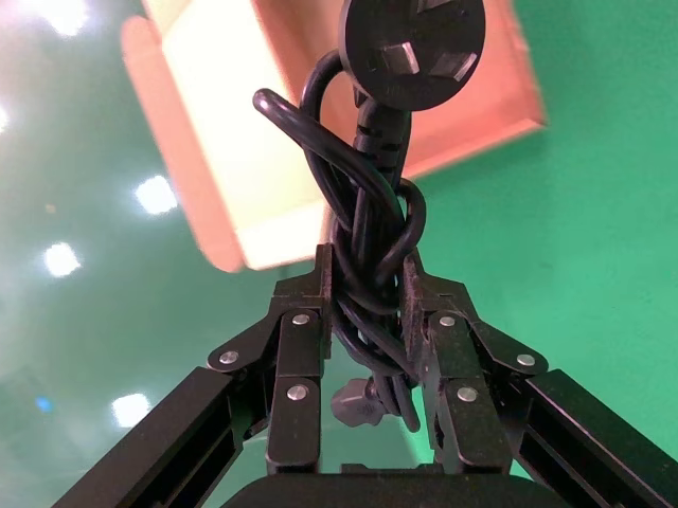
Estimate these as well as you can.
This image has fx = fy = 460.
[INFO] camera depth of the box near (241,180): 19.7 in
[INFO] camera depth of point (593,485): 3.5 in
[INFO] camera depth of point (314,295): 5.4 in
